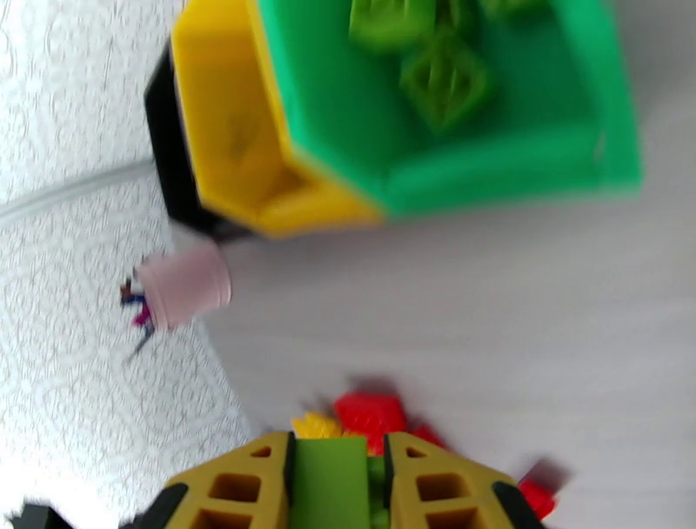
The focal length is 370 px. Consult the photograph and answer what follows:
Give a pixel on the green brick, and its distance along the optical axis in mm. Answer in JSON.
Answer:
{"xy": [329, 479], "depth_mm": 74}

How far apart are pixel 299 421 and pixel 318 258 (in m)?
0.216

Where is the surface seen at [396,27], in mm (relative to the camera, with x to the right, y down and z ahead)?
(21, -98, 123)

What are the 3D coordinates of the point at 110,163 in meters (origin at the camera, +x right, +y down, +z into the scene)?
(-0.468, -0.210, 0.592)

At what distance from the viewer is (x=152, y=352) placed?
25.63 inches

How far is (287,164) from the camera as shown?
26.4 centimetres

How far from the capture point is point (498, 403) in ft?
0.664

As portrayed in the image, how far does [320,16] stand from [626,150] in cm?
13.6

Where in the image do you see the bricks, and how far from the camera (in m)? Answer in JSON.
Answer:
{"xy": [443, 77], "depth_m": 0.135}

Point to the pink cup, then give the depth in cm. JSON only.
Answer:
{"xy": [183, 284], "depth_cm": 42.1}

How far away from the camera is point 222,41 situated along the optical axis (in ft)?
0.737

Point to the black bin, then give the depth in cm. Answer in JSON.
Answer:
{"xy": [169, 173], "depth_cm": 31.7}

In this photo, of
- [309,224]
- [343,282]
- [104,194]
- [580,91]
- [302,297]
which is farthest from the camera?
[104,194]

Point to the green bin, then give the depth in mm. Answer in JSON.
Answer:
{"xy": [523, 170], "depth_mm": 112}

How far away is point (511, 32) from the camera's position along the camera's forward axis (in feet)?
0.401

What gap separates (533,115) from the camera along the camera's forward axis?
132 mm

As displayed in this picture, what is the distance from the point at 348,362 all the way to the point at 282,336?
0.110 metres

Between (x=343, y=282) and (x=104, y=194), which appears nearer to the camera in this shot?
(x=343, y=282)

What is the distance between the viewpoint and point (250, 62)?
0.241 meters

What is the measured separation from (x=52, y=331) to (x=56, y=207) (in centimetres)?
24.9

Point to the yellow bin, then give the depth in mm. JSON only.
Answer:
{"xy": [226, 130], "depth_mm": 234}

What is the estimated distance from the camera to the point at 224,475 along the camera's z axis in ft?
0.219

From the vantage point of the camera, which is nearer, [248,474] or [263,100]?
[248,474]
